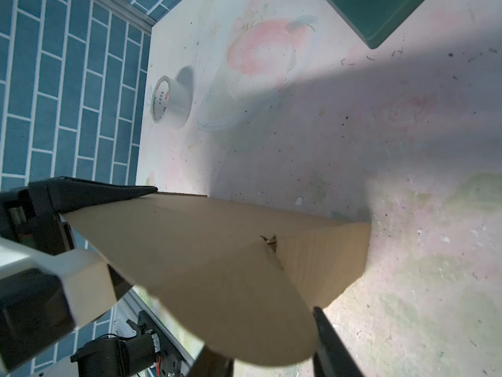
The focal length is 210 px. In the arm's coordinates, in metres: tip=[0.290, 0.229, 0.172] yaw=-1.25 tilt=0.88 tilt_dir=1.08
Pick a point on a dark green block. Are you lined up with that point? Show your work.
Dark green block: pixel (372, 17)
Spot straight below the gripper: (367, 267)
Offset right in the image ≈ 0.025 m
Offset up in the image ≈ 0.228 m
Image right, in the arm's axes = (cos(yaw), sin(yaw)) = (cos(-1.25), sin(-1.25)) = (0.315, -0.949)
Image up, in the arm's axes = (-sin(yaw), cos(yaw)) = (0.949, 0.315)
Move = offset right · image right + offset up · image up = 0.025 · (0.315, -0.949) + 0.228 · (0.949, 0.315) = (0.224, 0.048) m
Goal = tip + move = (0.290, 0.229) + (0.224, 0.048) = (0.514, 0.277) m
Distance to move = √(0.224² + 0.048²) = 0.229 m
Lined up (within 0.02 m)? 0.229 ≥ 0.02, so no
